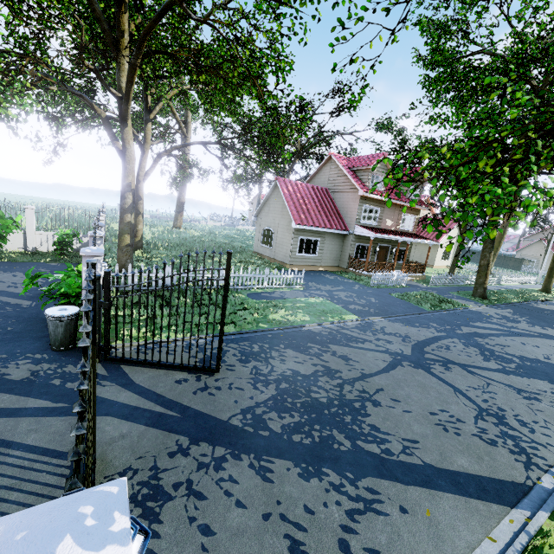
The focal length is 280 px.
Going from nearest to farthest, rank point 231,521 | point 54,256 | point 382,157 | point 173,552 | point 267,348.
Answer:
1. point 173,552
2. point 231,521
3. point 267,348
4. point 54,256
5. point 382,157

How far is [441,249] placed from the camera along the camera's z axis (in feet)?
117

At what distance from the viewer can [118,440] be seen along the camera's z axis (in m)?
4.41

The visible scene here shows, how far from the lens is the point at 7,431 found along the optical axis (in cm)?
429

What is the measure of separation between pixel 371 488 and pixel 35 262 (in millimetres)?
16978

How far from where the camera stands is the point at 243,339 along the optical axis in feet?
28.2

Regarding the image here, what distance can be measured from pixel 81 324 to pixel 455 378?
10965 millimetres

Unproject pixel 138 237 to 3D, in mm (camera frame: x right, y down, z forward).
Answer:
(-8746, -2495, 17547)

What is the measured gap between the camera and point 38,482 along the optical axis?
3617 mm

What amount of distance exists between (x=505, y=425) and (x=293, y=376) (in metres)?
4.82

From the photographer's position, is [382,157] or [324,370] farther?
[382,157]

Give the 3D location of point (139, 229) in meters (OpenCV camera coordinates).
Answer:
(-8.65, -2.98, 17.47)

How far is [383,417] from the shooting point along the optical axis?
584cm

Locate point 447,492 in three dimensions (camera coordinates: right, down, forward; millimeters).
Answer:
(2666, 3355, 4320)

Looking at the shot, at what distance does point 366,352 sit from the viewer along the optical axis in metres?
8.84

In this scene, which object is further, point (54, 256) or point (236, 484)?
point (54, 256)

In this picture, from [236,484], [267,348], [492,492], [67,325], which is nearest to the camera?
[236,484]

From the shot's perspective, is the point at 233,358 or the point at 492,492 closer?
the point at 492,492

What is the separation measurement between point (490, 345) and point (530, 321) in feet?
25.3

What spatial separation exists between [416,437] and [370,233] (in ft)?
55.0

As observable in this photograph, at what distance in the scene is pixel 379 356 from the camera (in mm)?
8711

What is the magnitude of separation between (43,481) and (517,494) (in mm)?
7040

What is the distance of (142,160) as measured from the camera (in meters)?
16.5
